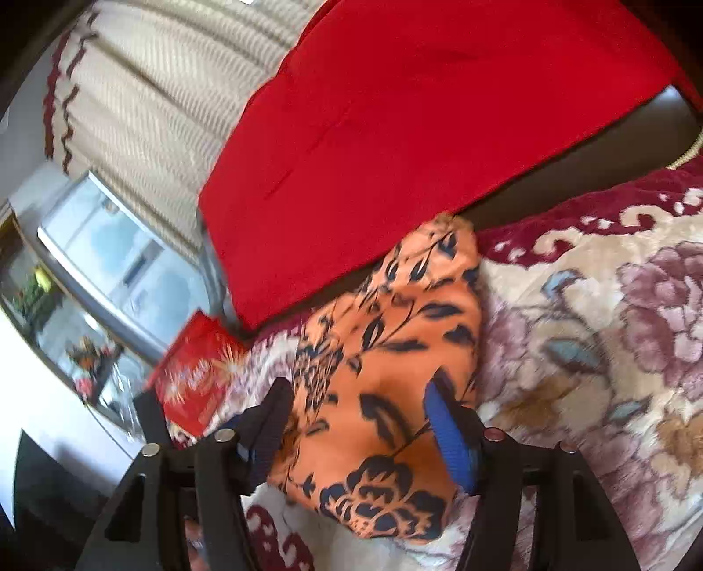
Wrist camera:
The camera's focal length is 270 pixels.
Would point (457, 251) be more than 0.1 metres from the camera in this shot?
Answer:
Yes
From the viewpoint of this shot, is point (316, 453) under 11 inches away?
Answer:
Yes
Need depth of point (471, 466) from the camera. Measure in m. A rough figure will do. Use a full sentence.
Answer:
From the lens, point (471, 466) is about 0.06 metres away.
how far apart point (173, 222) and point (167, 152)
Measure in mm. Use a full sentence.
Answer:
From point (173, 222) to point (167, 152) it is 437 millimetres.
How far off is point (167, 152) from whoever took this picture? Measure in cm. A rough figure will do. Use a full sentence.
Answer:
In this image, the depth of point (167, 152) is roughly 78 centimetres.
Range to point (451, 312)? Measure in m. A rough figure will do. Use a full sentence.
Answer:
Along the camera's viewing axis, point (451, 312) is 0.19 metres out.
